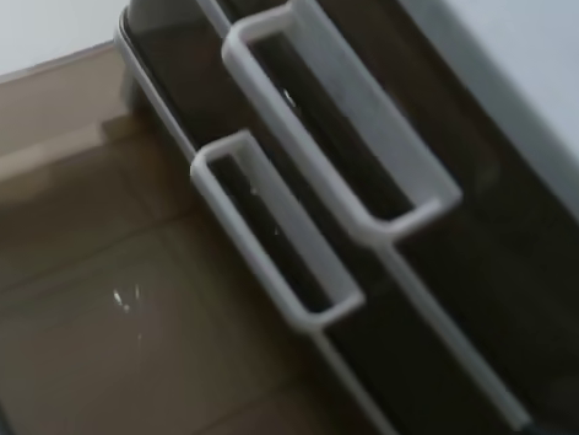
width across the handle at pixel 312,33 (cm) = 4
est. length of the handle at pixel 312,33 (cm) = 11
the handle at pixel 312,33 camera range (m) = 0.29
